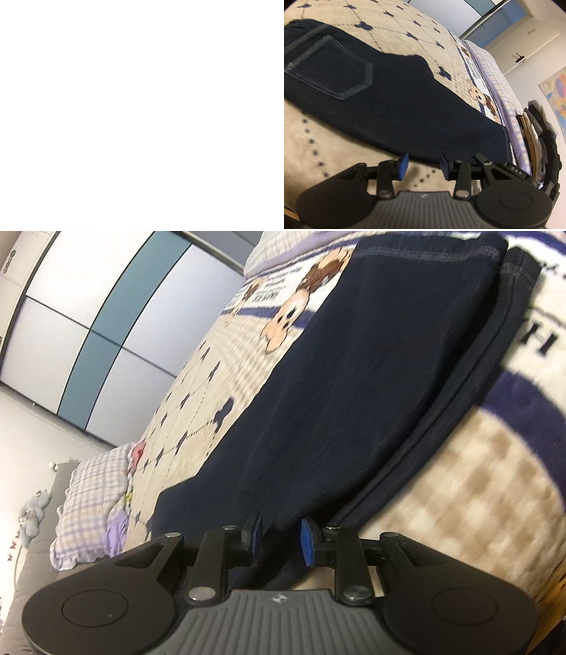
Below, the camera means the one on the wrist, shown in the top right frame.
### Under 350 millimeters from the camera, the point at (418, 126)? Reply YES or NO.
YES

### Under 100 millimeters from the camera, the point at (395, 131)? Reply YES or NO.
NO

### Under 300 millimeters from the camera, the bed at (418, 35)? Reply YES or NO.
NO

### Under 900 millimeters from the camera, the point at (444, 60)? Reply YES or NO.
YES

